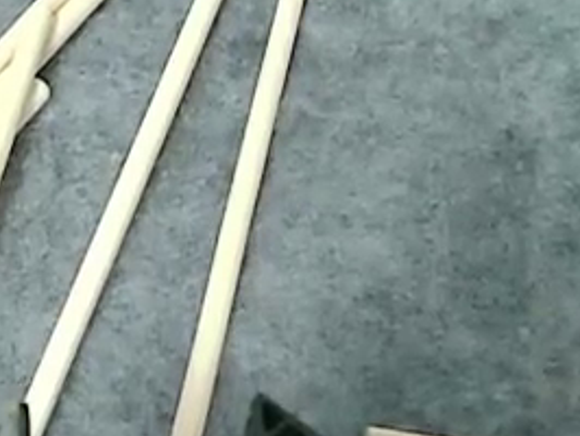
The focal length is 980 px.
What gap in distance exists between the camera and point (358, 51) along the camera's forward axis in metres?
0.222

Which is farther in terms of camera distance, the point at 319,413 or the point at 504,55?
the point at 504,55

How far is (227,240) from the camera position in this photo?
19.5 centimetres

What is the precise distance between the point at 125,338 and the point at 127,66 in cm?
6.4

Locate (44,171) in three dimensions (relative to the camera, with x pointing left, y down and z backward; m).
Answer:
(0.051, -0.010, -0.205)

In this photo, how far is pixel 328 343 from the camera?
0.622 feet

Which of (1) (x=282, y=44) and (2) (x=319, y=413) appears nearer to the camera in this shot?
(2) (x=319, y=413)

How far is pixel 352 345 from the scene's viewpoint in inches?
7.47

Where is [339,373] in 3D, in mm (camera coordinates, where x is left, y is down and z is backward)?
(-9, 29, -187)

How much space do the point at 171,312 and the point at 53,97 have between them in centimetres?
5.8

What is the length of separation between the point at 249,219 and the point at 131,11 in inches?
2.36

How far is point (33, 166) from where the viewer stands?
0.672 ft

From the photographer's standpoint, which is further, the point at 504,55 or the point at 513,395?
the point at 504,55

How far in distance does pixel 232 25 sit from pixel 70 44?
1.42 inches

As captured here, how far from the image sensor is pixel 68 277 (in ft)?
0.634

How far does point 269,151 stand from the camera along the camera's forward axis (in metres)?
0.209

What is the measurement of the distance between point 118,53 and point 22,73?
0.076ft

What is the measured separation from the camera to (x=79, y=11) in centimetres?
22.0

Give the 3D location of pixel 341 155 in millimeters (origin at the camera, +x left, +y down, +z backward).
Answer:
(-10, -13, -209)

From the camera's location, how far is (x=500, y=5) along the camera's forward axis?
9.03 inches

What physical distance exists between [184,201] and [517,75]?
0.246ft
